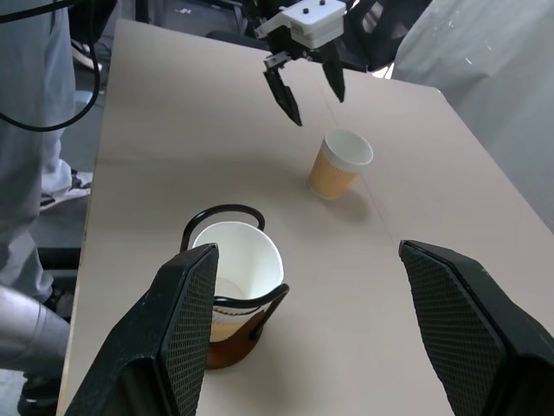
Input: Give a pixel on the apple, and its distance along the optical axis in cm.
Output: I don't see any apple in this image.
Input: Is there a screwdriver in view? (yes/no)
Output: No
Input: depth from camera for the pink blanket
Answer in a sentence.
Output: I can't find the pink blanket in this picture.
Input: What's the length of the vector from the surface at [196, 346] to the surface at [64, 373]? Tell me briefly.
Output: About 26.0 cm apart.
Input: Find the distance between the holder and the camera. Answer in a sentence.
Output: It's roughly 30.8 cm from the lens.
